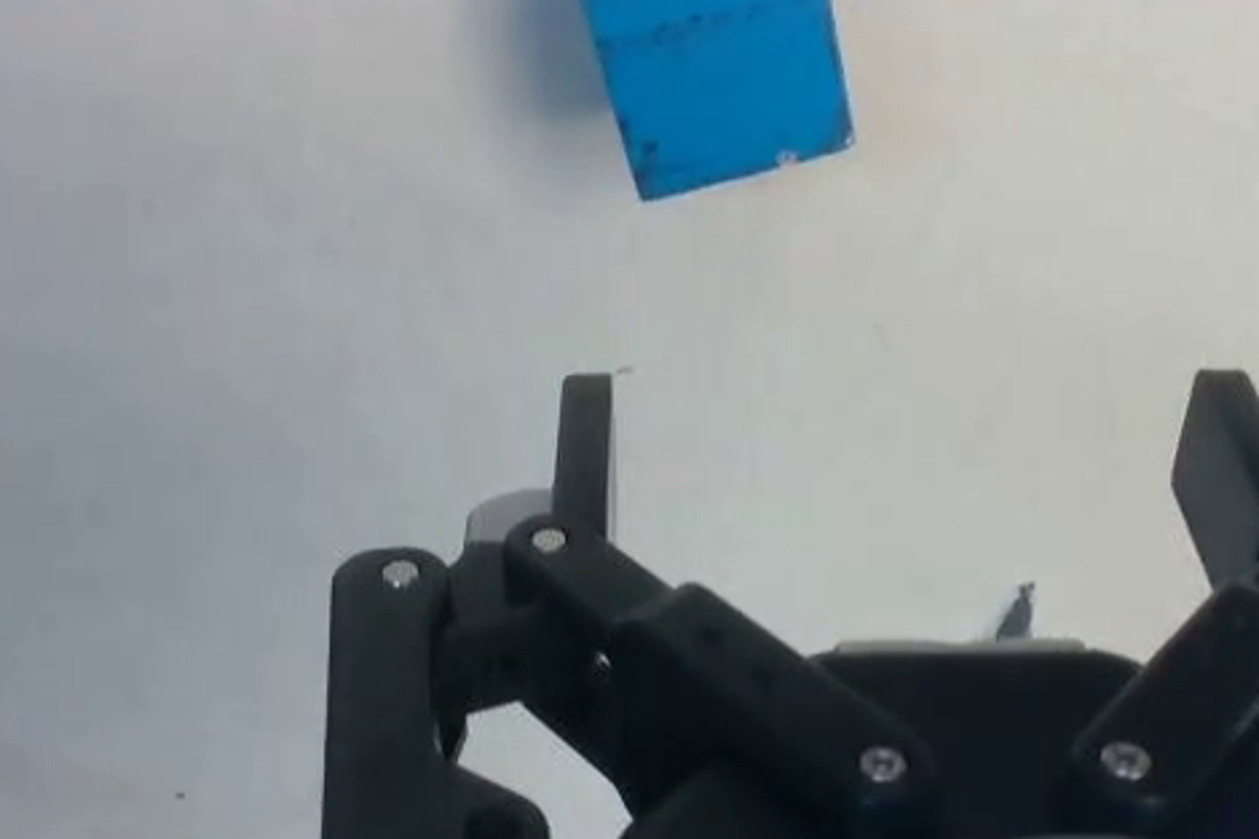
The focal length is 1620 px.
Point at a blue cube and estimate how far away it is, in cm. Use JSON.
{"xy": [713, 76], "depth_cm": 34.6}
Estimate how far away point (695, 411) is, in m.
0.464
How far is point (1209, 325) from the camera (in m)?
0.459
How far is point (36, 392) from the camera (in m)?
0.444
